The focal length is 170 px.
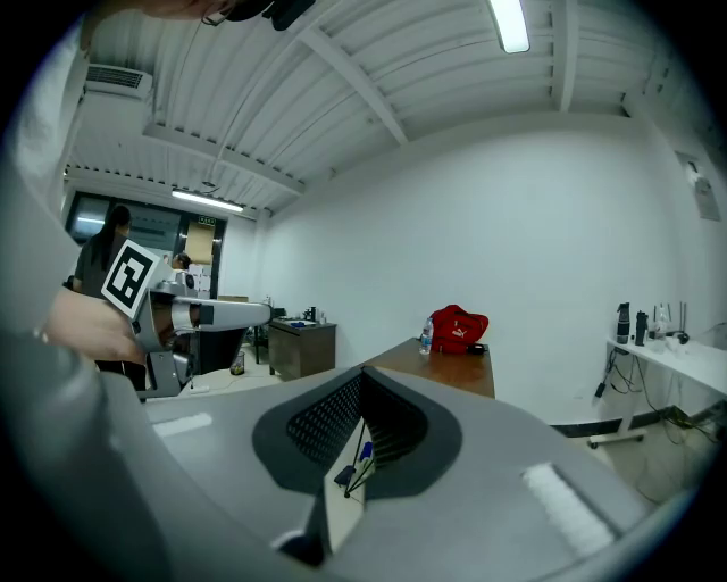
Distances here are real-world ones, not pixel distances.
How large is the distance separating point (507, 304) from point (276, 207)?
4038mm

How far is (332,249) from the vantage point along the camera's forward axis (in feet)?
6.652

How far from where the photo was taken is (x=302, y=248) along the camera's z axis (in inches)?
94.81

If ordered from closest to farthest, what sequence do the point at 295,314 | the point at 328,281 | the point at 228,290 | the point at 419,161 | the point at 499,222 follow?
the point at 499,222 → the point at 419,161 → the point at 328,281 → the point at 295,314 → the point at 228,290

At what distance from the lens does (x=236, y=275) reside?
3.142 m

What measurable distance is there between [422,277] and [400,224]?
0.538 m

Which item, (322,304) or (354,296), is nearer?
(354,296)

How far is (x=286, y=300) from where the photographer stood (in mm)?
2585

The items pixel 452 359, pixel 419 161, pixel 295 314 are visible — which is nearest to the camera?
pixel 452 359

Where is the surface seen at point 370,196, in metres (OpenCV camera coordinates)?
(0.067, -0.991, 1.729)

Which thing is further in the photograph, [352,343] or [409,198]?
[352,343]

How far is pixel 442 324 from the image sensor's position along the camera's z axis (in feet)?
3.443

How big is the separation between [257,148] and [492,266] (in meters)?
2.923

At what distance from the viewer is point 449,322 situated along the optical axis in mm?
1047

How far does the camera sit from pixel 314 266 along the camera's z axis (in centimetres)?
221.9

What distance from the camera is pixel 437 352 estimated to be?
0.976m

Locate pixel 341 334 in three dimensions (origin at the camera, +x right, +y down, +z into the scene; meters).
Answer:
(-0.259, 0.522, 1.862)

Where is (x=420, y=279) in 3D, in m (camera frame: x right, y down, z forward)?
(0.464, -0.072, 1.380)

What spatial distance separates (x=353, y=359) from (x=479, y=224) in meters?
1.701

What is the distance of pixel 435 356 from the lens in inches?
36.24

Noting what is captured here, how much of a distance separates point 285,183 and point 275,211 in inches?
42.83

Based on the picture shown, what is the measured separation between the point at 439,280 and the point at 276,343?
1871 millimetres

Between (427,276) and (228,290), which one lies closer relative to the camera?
(427,276)
